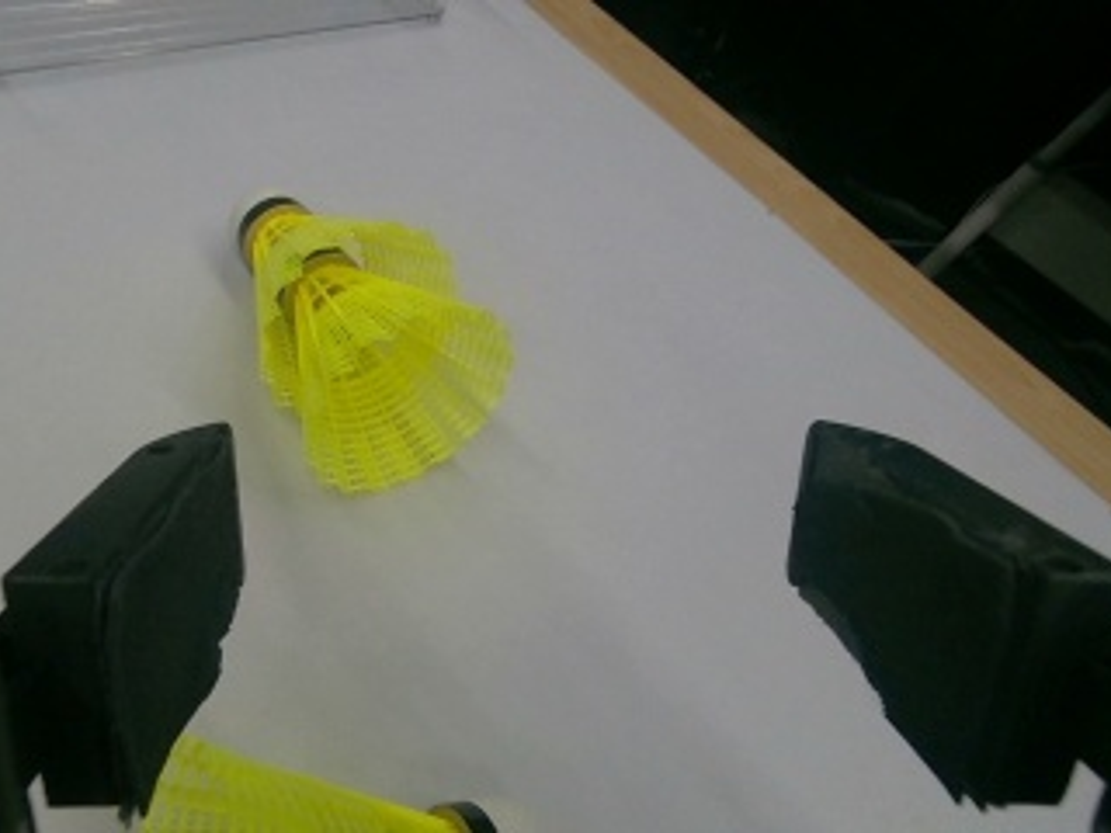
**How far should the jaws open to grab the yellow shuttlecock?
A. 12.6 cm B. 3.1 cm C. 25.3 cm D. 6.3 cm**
D

